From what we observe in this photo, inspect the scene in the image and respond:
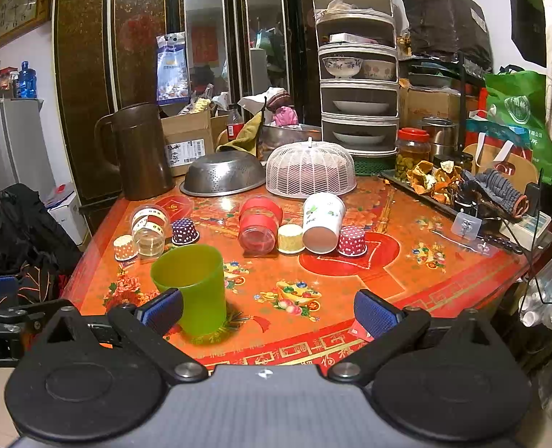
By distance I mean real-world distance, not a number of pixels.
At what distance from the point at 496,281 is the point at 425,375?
15.58 inches

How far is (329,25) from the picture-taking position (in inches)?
22.63

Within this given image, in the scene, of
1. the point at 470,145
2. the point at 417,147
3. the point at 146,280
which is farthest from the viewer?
the point at 470,145

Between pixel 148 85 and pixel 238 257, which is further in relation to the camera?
pixel 148 85

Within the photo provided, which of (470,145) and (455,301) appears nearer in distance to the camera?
(455,301)

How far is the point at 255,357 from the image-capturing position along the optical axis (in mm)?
252

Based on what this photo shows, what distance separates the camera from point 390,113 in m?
0.670

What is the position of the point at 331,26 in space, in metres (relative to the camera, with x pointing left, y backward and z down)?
(-0.155, -0.574, -0.537)

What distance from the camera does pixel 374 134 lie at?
69.8 cm

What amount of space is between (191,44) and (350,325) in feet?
4.416

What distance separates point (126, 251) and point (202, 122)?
53.5 centimetres

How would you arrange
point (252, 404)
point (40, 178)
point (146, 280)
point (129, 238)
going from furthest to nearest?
point (40, 178) > point (129, 238) > point (146, 280) > point (252, 404)

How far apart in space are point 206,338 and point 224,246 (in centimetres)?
19.0

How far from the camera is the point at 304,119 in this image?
1.440 metres

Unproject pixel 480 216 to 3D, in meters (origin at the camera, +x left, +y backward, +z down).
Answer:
(-0.406, -0.420, -0.017)

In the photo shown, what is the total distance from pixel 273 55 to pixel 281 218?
3.885ft

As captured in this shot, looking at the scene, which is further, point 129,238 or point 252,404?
point 129,238

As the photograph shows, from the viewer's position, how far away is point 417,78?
0.892 meters

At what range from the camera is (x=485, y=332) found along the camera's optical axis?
2.50 inches

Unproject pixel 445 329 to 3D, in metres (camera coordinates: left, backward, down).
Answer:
(-0.060, -0.076, 0.037)

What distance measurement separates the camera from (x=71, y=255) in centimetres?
90.8

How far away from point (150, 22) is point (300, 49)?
31.24 inches

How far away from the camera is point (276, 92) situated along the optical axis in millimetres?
809
